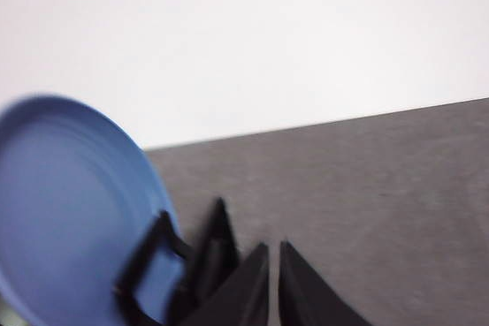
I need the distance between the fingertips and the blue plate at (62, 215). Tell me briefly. Close to 247 mm.
